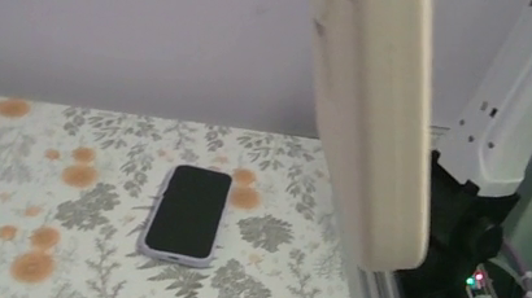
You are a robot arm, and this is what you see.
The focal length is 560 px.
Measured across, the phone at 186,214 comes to 0.073 m.
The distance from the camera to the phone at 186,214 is 0.621 m.
